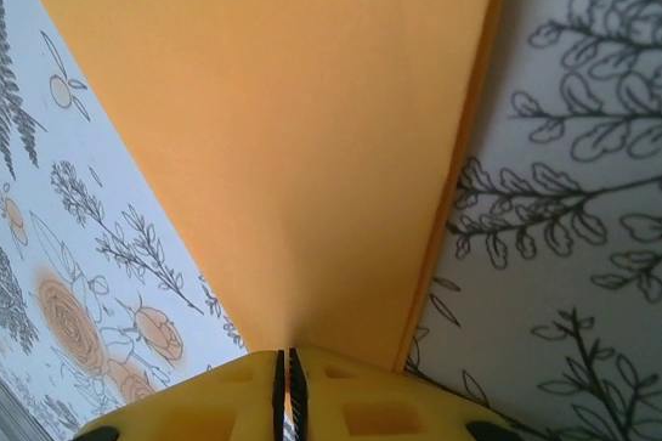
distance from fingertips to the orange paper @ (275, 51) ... 6.1 cm.
